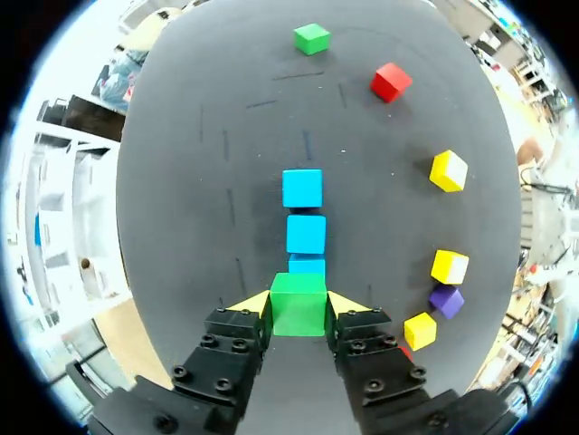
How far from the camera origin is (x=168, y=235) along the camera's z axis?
193 mm

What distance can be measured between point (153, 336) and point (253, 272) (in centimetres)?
24.7

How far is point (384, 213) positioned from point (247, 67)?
23.7 cm

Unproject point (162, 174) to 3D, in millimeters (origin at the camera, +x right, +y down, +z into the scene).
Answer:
(-171, -59, 190)

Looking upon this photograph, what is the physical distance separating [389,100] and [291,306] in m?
0.21

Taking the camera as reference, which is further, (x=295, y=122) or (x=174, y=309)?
(x=174, y=309)

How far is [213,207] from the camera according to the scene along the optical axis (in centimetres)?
18.7

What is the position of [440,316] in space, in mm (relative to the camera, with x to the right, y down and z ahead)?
(185, 124, 174)

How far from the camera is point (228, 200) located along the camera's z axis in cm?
18.5

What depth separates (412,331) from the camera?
6.15 inches

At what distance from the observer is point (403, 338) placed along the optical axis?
0.18 meters

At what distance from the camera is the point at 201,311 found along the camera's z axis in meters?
0.20

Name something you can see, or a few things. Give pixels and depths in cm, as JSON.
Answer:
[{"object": "held green cube", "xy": [299, 304], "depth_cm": 9.4}]

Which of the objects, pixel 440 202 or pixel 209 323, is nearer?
pixel 209 323

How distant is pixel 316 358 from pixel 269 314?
15.7 centimetres

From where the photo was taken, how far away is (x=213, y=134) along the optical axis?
0.18 m

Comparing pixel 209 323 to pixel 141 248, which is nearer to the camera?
pixel 209 323

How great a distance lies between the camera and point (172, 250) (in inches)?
7.63
